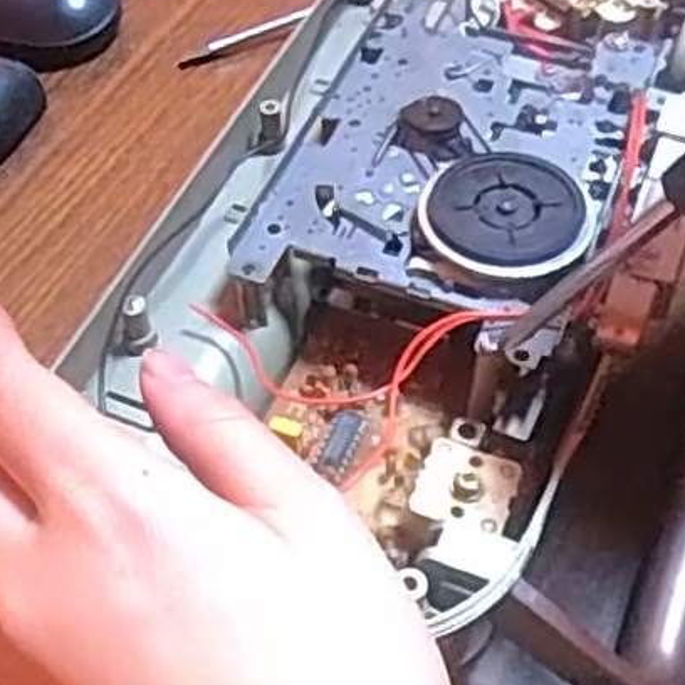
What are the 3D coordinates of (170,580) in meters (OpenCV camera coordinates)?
(-0.027, 0.038, 0.165)

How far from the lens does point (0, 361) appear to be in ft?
0.624

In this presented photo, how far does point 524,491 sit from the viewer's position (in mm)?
240

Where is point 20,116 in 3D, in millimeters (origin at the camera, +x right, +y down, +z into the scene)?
(-115, -81, 364)

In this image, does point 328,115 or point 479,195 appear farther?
point 328,115

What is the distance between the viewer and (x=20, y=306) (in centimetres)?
32.1

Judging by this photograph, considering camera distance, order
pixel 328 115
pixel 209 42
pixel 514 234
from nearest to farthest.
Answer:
1. pixel 514 234
2. pixel 328 115
3. pixel 209 42

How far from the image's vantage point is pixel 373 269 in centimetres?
25.7

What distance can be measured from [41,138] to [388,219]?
0.537 ft

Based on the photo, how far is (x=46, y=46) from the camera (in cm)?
38.8

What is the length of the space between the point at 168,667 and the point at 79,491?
0.103 feet

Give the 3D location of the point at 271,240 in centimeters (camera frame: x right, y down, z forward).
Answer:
(-1.8, -2.6, 26.2)

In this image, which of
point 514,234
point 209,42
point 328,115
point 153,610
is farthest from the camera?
point 209,42

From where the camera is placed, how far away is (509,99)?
29.8 centimetres

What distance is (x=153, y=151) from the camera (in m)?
0.364

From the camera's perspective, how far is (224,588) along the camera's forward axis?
16.6 cm

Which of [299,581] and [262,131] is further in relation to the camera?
[262,131]

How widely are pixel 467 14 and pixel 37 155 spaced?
15.7 cm

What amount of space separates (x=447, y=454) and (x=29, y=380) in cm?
10.2

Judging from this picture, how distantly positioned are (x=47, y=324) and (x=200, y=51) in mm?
140

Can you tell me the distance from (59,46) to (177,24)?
5.0 centimetres

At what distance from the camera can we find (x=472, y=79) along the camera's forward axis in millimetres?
302
